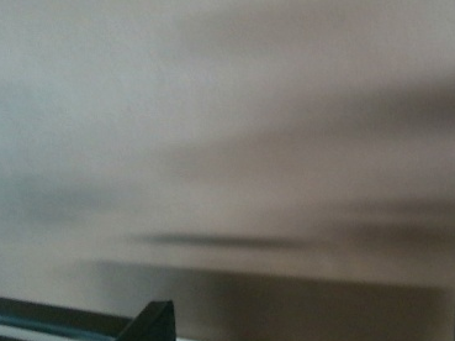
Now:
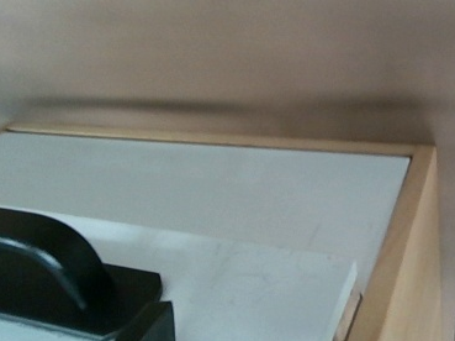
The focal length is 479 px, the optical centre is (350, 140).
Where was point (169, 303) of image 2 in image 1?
on the gripper
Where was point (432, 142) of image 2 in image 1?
out of view
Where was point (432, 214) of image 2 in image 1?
out of view
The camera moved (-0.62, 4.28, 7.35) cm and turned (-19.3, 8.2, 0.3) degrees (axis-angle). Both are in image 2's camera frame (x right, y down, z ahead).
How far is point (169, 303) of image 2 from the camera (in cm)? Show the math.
Same point in image 1: it moves with the camera, so can't triangulate
Depth by eye: about 14.6 cm
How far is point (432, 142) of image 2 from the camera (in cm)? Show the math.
Same point in image 1: out of view, so can't triangulate
Depth by eye: about 27.3 cm
